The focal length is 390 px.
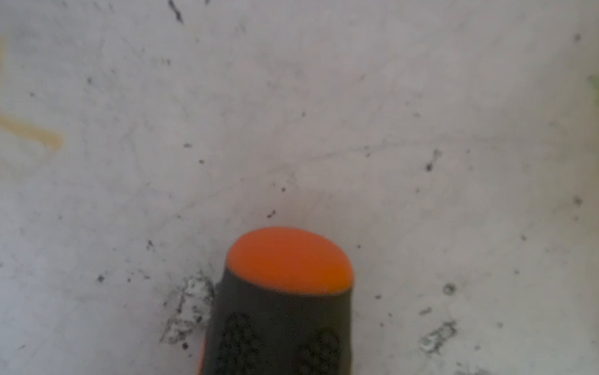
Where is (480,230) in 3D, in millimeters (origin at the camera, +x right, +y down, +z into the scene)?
(40, 9, 91)

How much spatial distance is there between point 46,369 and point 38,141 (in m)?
0.050

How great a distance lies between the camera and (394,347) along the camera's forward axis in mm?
92

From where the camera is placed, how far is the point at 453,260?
91 mm

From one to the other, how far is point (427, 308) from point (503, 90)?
0.047m

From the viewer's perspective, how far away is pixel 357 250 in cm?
8.9

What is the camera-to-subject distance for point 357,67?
0.086 m

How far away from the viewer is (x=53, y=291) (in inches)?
3.33

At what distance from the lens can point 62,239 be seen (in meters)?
0.084

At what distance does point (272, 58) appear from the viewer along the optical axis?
0.277 feet

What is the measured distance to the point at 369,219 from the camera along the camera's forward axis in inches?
3.50

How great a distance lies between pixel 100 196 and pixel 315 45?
0.055m

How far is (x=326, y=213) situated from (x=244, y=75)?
0.107ft

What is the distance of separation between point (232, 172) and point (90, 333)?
49 millimetres

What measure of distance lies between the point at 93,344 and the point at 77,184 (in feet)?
0.116

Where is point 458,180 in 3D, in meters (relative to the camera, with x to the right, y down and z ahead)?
(0.034, -0.001, 0.090)

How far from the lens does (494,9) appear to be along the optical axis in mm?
87

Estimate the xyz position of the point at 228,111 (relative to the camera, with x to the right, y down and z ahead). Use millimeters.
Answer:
(-16, -15, 85)
